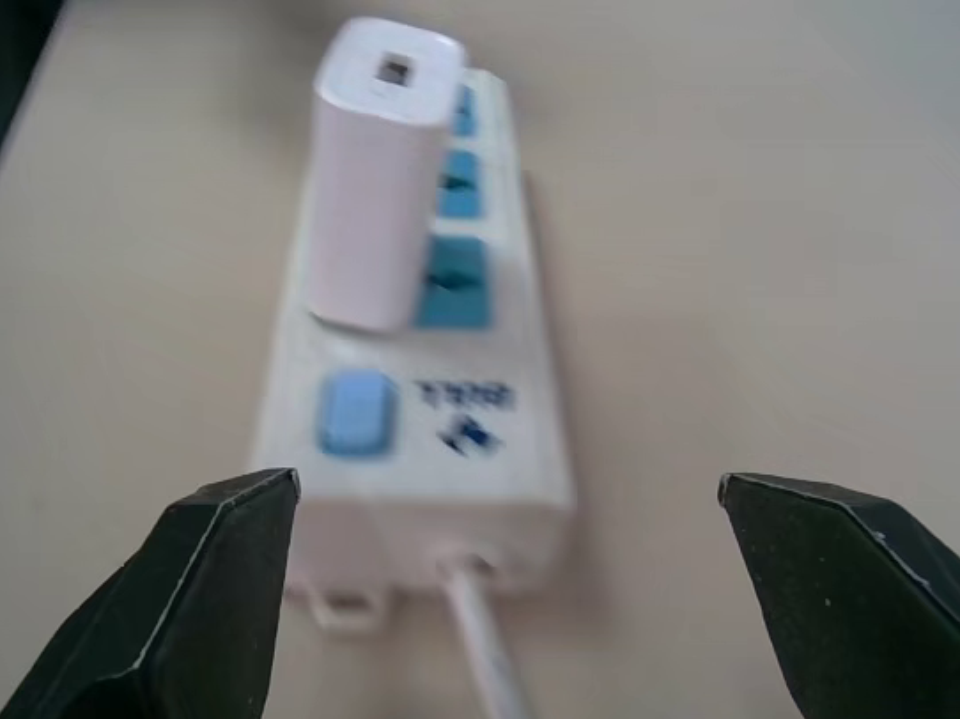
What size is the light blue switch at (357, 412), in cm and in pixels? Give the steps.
Real span: about 1.4 cm
Edges: (320, 410), (394, 415)
Span in the image = sqrt((394 - 320)^2 + (415 - 410)^2) = 74 px
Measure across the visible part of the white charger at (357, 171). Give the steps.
Real span: about 2.3 cm
Edges: (310, 162), (437, 187)
Span in the image = sqrt((437 - 310)^2 + (187 - 162)^2) = 129 px
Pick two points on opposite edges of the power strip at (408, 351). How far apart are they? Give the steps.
Real span: about 6.1 cm
Edges: (268, 375), (544, 329)
Span in the image = sqrt((544 - 268)^2 + (375 - 329)^2) = 280 px
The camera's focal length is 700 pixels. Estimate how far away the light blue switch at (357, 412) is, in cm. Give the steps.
Distance from the camera = focal length * real span / span in the image = 700 * 1.4 / 74 = 13.2 cm
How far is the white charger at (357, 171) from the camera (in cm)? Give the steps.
Distance from the camera = focal length * real span / span in the image = 700 * 2.3 / 129 = 12.5 cm
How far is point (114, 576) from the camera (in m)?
0.07
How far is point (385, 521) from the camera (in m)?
0.13
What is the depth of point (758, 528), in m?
0.09
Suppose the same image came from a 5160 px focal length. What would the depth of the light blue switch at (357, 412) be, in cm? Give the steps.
Distance from the camera = focal length * real span / span in the image = 5160 * 1.4 / 74 = 97.6 cm
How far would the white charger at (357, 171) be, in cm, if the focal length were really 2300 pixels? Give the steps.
Distance from the camera = focal length * real span / span in the image = 2300 * 2.3 / 129 = 41.0 cm
